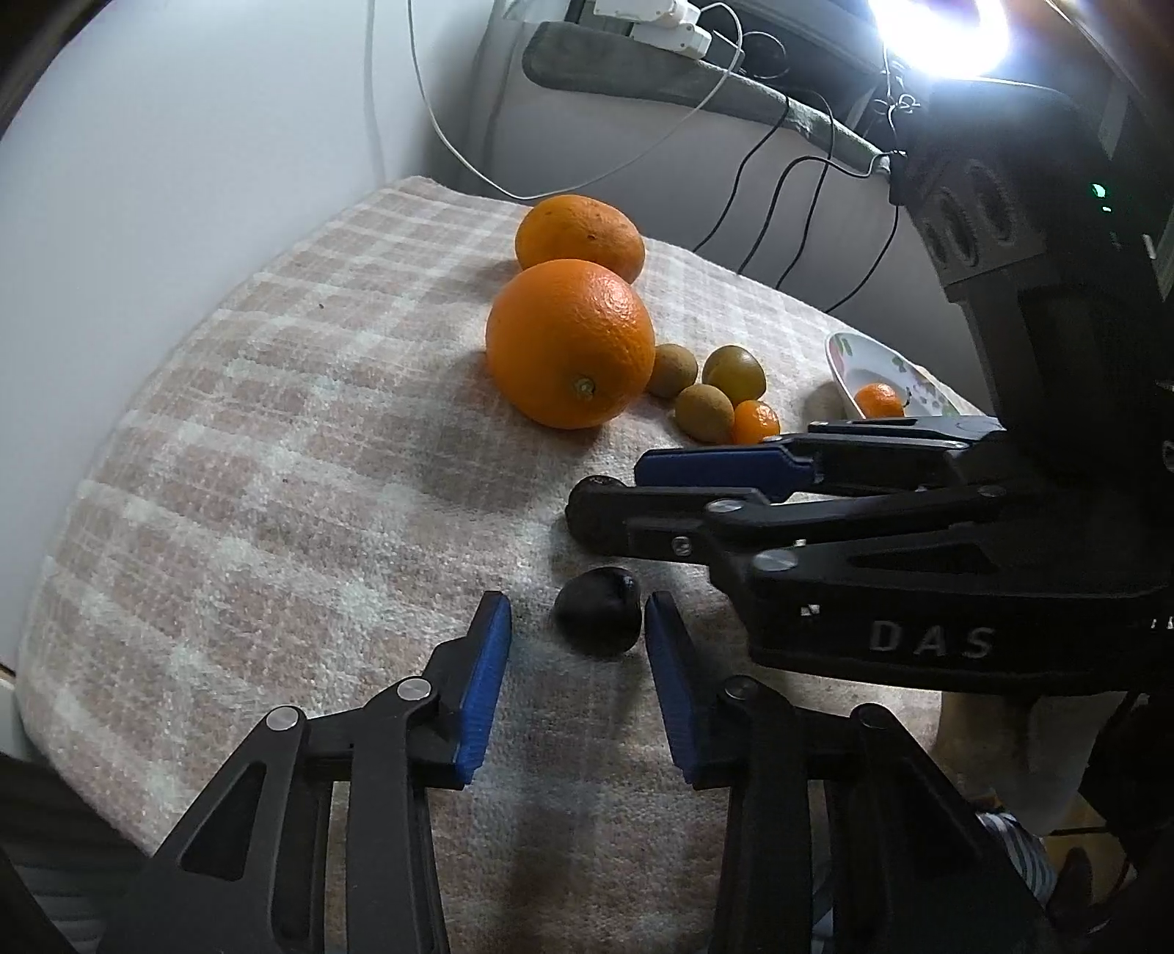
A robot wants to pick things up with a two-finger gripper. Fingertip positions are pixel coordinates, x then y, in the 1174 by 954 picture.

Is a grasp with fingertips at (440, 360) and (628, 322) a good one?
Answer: Yes

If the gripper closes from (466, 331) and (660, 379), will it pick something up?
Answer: Yes

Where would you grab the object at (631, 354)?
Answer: [[457, 329], [669, 389]]

